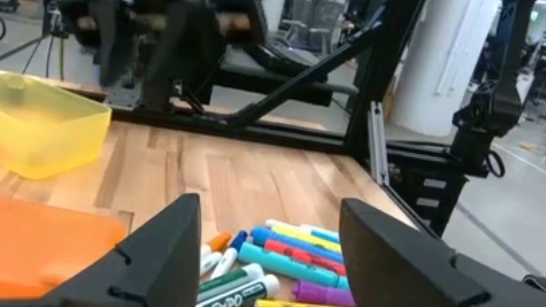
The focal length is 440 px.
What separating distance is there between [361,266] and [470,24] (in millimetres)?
4589

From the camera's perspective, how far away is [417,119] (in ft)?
14.815

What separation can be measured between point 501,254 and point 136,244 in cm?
287.9

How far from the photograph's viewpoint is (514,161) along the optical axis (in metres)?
4.492

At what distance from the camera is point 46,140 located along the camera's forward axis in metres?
0.449

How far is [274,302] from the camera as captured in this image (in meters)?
0.354

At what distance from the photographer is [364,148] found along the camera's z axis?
2.579ft

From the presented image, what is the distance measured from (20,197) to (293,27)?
443.8 cm

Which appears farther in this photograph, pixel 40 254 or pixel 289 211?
pixel 289 211

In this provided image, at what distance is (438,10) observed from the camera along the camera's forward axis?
419.7 centimetres

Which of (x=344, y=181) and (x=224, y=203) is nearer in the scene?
(x=224, y=203)

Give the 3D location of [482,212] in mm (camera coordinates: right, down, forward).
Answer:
(1406, 397, 3072)

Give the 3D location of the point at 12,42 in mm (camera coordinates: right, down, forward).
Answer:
(-2244, -959, 3520)

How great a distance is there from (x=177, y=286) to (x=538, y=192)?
430.5 cm

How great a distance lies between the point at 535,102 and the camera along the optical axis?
4944 millimetres

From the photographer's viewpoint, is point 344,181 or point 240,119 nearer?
point 344,181

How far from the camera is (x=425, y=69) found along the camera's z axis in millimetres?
4365

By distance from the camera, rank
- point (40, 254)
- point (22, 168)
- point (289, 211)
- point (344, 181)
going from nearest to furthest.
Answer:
1. point (40, 254)
2. point (22, 168)
3. point (289, 211)
4. point (344, 181)

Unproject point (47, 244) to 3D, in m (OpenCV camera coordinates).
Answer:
(-0.165, 0.067, 0.306)

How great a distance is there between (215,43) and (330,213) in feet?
0.957

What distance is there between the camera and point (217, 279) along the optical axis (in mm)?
365

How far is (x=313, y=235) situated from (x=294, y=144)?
327 millimetres

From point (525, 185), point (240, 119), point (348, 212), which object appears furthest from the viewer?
point (525, 185)
